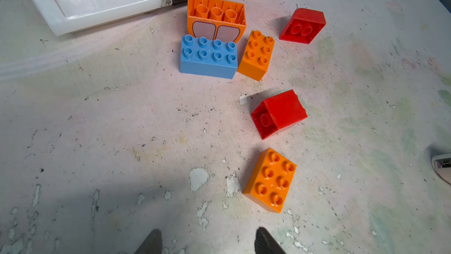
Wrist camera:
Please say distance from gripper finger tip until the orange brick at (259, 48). Approx. 19.1 cm
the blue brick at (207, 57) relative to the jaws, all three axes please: Left: 0.1 cm, then up: 7.7 cm, then forward: 13.7 cm
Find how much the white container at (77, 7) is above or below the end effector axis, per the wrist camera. Up: 11.7 cm
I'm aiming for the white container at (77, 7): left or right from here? Left
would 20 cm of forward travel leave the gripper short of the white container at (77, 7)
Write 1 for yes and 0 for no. 0
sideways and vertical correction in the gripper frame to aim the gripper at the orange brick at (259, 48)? Right: 6.1 cm, then up: 8.4 cm
